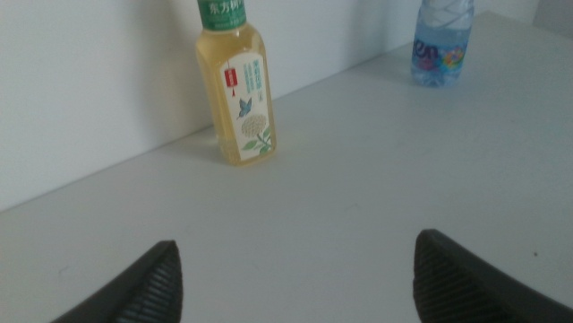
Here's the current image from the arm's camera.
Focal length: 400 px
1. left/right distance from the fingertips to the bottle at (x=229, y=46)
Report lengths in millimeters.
left: 56
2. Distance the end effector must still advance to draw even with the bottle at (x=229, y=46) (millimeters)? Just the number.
287
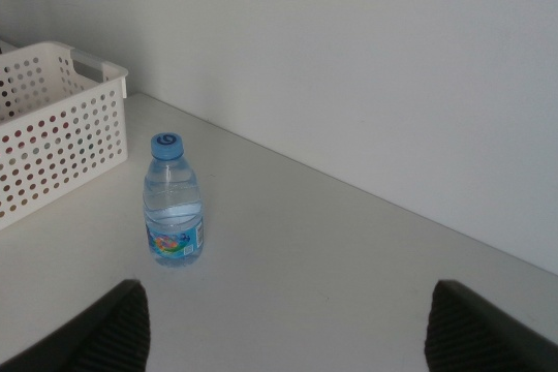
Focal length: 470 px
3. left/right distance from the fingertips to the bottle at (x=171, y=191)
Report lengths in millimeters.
left: 110
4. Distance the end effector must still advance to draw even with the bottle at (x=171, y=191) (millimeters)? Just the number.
363
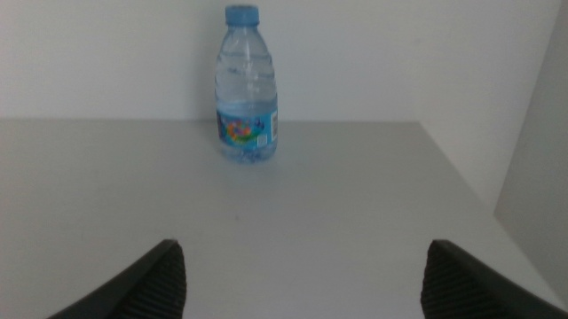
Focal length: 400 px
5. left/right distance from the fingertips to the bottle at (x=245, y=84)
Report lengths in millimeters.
left: 46
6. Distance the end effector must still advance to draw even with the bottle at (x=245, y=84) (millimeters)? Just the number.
299
